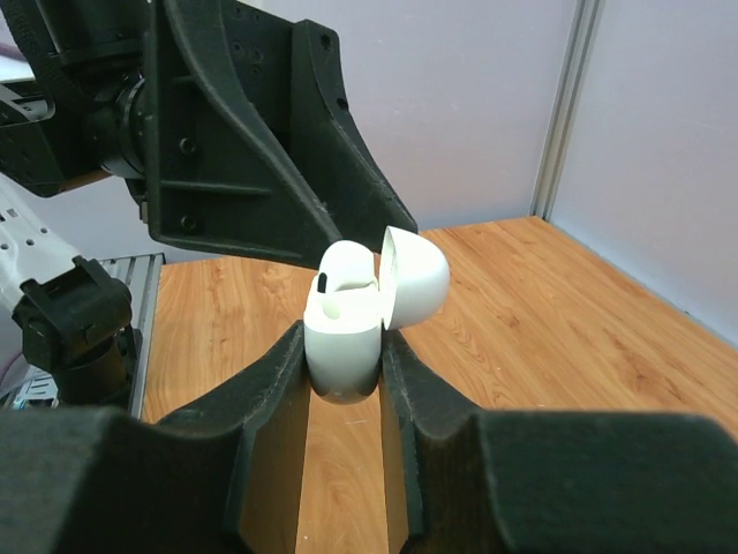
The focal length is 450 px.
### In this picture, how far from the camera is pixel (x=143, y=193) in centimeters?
24.7cm

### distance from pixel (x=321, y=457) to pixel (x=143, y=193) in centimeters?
29.3cm

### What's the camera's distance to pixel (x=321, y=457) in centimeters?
42.4cm

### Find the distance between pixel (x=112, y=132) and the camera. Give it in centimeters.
22.9cm

